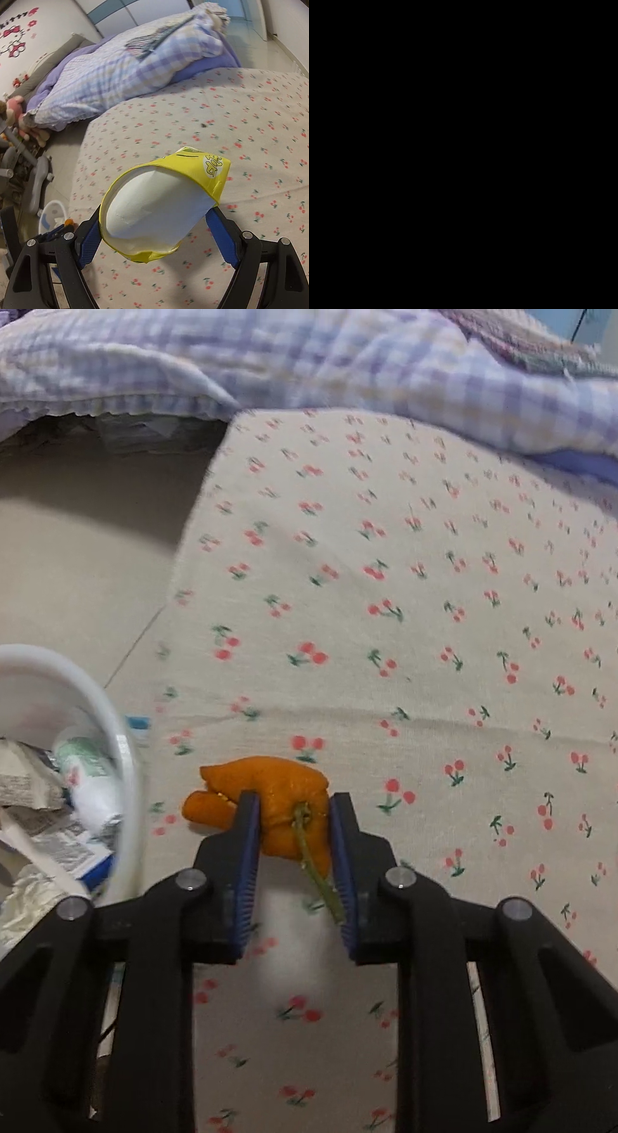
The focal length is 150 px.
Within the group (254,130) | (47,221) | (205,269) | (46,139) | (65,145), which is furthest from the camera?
(46,139)

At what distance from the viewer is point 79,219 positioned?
10.86 inches

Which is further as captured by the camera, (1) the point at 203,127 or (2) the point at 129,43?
(2) the point at 129,43

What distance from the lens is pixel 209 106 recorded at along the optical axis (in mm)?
276

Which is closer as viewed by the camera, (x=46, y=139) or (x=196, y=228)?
(x=196, y=228)

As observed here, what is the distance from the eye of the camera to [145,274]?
0.166 meters

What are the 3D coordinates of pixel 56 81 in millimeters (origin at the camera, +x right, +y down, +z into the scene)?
(-948, -735, 1071)

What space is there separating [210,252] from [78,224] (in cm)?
27.5

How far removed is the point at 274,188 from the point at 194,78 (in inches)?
12.31

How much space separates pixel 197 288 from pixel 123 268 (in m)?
0.123

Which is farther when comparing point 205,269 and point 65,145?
point 65,145

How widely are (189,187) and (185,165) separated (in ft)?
0.047

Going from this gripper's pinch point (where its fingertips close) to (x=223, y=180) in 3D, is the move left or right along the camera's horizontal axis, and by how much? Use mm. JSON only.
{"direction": "right", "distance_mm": 42}

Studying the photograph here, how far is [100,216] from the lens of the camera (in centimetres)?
9.3

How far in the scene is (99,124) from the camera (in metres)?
0.434

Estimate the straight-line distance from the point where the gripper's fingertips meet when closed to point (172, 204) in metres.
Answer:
0.038

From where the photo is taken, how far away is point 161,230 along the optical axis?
98 mm

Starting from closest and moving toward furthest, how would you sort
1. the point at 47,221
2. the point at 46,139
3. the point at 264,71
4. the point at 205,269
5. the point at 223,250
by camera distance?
the point at 223,250 < the point at 205,269 < the point at 264,71 < the point at 47,221 < the point at 46,139

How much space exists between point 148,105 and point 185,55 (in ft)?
0.516

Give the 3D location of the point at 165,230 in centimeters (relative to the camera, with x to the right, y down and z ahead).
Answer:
(0.8, 5.6, 9.9)

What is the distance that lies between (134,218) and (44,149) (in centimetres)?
187.9

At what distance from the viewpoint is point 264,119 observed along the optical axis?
0.217 m

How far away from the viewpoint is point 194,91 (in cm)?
31.5

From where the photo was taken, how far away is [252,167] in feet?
0.612

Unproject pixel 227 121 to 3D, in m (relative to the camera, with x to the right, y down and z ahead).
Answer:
(0.135, -0.065, 0.245)

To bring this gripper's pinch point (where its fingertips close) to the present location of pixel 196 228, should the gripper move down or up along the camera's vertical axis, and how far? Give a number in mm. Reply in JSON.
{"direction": "down", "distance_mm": 53}

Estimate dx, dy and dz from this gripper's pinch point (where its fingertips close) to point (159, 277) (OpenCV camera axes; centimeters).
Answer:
(0.1, 12.9, 3.2)
